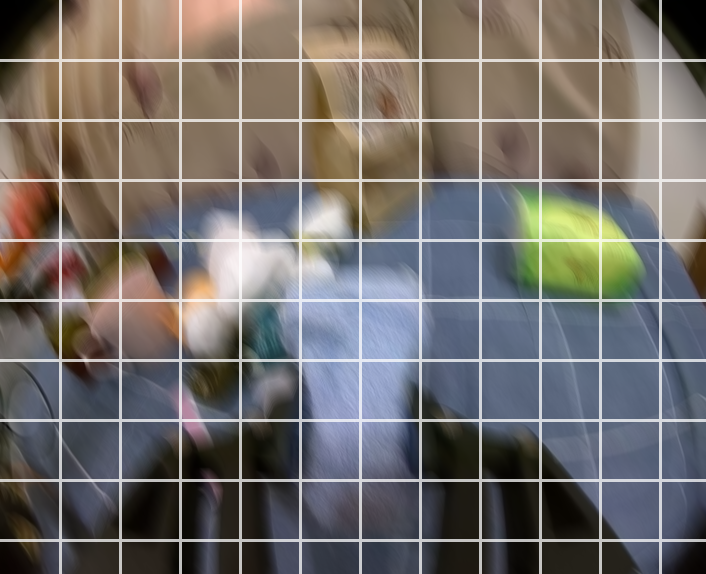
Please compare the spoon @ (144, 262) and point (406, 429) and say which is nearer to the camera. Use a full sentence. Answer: Of the spoon @ (144, 262) and point (406, 429), nearest the camera position is point (406, 429).
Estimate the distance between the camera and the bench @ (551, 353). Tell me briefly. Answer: The depth of the bench @ (551, 353) is 170 millimeters.
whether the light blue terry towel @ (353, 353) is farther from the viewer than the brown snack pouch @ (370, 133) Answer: No
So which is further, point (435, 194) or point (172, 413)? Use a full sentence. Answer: Of the pair point (435, 194) and point (172, 413), the one farther out is point (435, 194).
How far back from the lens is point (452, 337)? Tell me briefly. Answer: In camera coordinates, point (452, 337) has a depth of 200 millimeters.
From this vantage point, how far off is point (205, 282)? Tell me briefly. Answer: Point (205, 282) has a depth from the camera of 242 millimeters.
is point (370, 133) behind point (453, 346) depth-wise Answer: Yes
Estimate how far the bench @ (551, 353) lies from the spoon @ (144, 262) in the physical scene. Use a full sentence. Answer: Between the spoon @ (144, 262) and the bench @ (551, 353), the distance is 370 millimeters.
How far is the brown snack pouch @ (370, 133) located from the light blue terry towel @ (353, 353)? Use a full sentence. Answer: The 3D distance between the brown snack pouch @ (370, 133) and the light blue terry towel @ (353, 353) comes to 264 millimeters.
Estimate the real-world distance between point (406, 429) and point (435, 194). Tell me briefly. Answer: From point (406, 429) to point (435, 194) it is 368 millimeters.
